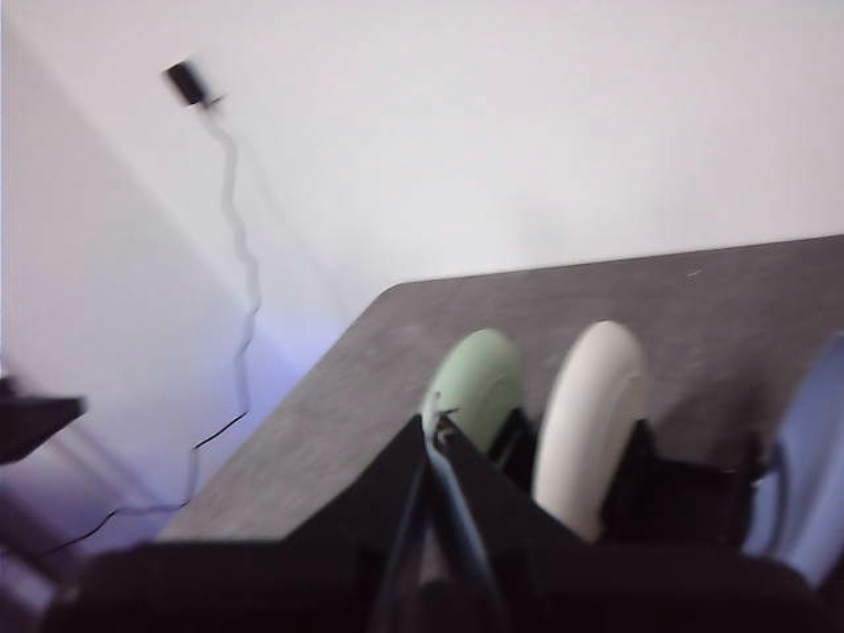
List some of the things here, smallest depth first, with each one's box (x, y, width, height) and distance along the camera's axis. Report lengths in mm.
- white plate: [533, 322, 113, 219]; 436 mm
- blue plate: [742, 332, 102, 254]; 441 mm
- green plate: [421, 328, 101, 126]; 545 mm
- black power adapter: [165, 61, 50, 47]; 1180 mm

